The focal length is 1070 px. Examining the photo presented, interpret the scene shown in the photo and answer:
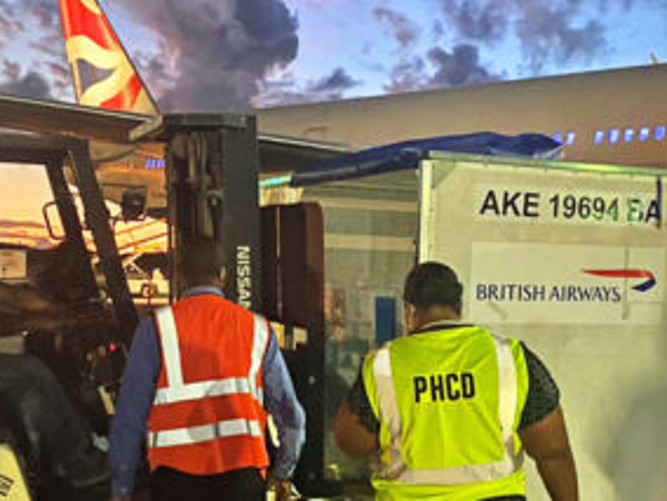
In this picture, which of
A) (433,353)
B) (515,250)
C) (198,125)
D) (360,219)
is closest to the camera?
(433,353)

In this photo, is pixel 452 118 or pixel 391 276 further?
pixel 452 118

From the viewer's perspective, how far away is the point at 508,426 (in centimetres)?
312

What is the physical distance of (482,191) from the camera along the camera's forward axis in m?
4.96

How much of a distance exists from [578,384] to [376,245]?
1.46 meters

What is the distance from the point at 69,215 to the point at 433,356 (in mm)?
1832

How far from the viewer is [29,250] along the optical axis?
14.5ft

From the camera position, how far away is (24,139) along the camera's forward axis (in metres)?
3.86

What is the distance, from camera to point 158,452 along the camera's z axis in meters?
3.37

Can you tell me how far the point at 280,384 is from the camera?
3564 mm

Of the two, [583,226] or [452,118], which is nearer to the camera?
[583,226]

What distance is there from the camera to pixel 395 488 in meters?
3.17

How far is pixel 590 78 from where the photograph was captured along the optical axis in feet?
63.6

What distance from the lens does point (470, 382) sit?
3.06m

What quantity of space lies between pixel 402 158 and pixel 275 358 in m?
1.77

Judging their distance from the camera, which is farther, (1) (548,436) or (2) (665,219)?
(2) (665,219)

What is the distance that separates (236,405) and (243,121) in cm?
105

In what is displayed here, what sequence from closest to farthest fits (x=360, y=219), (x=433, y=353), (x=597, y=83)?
(x=433, y=353), (x=360, y=219), (x=597, y=83)

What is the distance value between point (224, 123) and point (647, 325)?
8.66ft

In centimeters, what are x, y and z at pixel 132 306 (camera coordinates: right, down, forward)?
(-77, 22, 411)

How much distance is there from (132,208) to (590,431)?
2527 millimetres

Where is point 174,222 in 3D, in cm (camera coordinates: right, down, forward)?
(-60, -11, 407)

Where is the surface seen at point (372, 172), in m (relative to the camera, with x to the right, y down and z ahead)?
(0.20, -0.39, 5.44)
